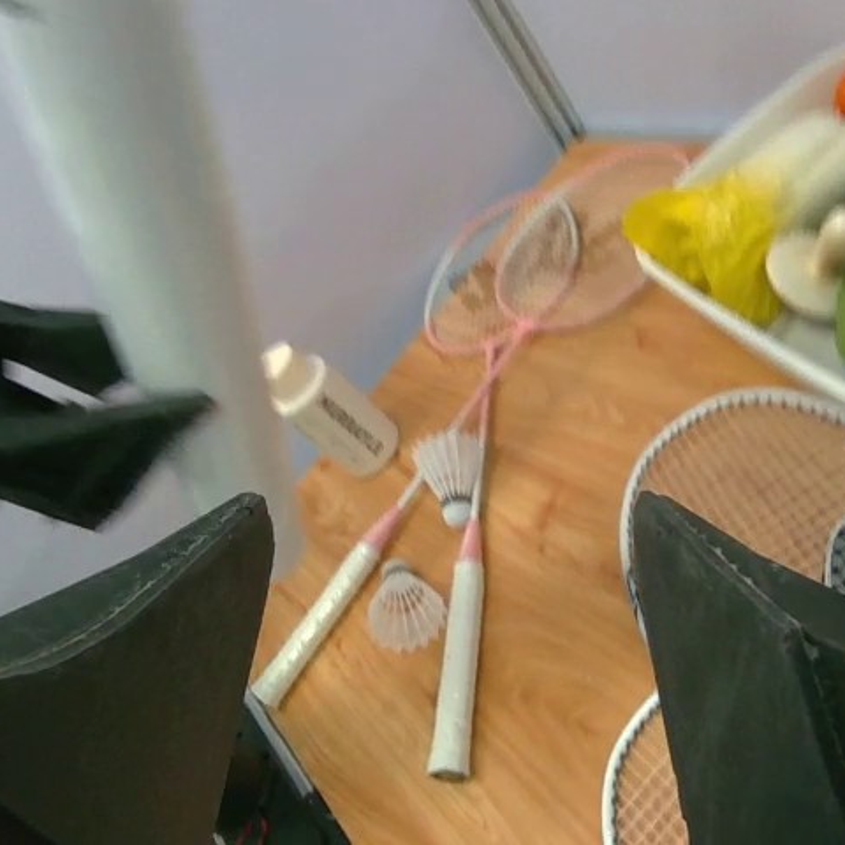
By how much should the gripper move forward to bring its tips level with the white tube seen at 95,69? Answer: 7 inches
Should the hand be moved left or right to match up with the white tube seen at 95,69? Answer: left
